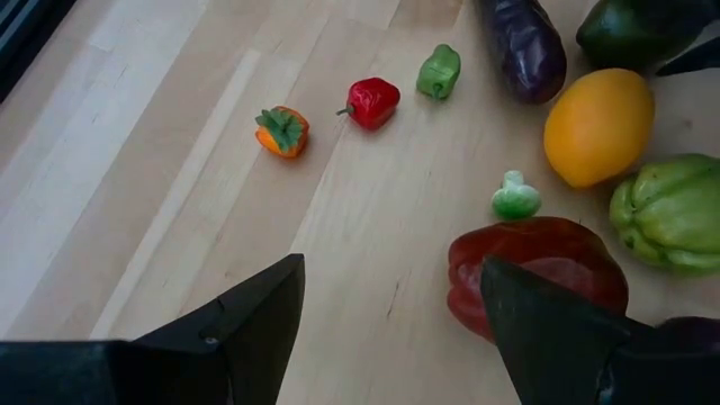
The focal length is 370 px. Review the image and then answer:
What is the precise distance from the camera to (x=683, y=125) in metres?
0.264

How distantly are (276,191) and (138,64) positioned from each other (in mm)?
151

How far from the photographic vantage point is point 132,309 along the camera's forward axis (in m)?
0.231

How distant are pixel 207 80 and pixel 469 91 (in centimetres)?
19.7

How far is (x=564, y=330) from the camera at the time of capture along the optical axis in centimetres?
6.5

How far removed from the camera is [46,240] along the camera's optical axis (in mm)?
242

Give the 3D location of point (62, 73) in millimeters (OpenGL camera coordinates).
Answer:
(-228, 101, -273)

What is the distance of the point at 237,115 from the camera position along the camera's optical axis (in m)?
0.266

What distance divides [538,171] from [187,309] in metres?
0.253

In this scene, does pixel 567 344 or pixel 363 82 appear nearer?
pixel 567 344

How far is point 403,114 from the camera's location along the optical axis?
26.6 cm

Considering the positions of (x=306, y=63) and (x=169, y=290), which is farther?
(x=306, y=63)

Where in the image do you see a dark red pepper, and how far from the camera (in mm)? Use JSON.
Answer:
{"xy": [540, 242], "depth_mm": 180}

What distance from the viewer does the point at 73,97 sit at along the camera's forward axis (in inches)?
10.55

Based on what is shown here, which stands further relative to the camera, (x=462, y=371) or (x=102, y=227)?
(x=102, y=227)

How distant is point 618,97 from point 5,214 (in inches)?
15.82

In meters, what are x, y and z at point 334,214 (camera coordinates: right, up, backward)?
(-0.019, -0.005, -0.247)

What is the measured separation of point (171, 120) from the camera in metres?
0.264
